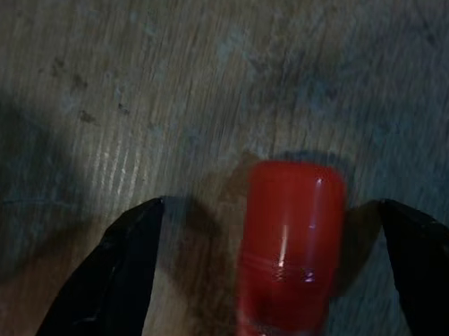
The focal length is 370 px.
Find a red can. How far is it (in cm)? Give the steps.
Location: (290, 250)
Endpoints: (238, 257), (335, 270)
Apparent span = √((335 - 238)² + (270 - 257)²) = 98 px
Actual span ≈ 2.5 cm
Depth = focal length × actual span / apparent span = 370 × 2.5 / 98 = 9.4 cm
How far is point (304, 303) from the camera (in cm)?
9.0
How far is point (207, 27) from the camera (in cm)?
11.5
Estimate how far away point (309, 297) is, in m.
0.090
